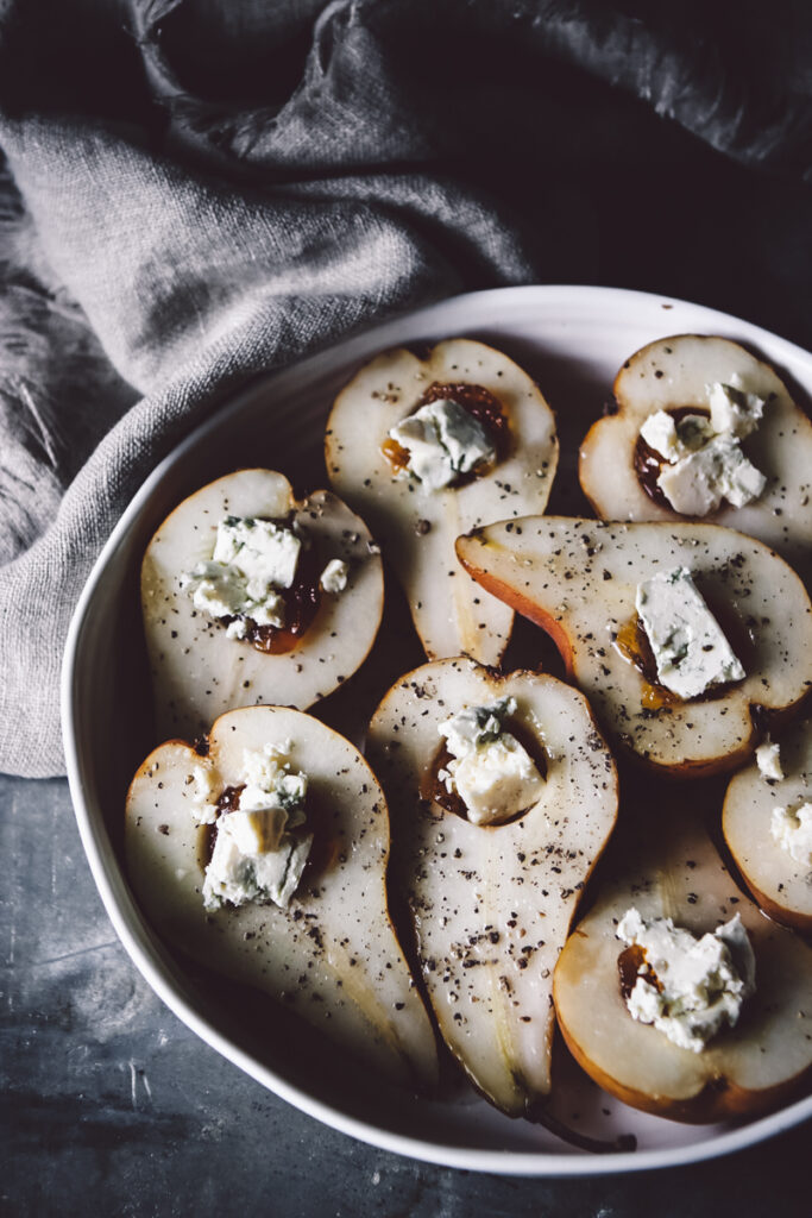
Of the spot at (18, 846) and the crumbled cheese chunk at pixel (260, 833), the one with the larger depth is the spot at (18, 846).
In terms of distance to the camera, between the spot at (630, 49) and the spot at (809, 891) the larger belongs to the spot at (630, 49).
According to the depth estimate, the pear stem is 0.369 m from the camera.
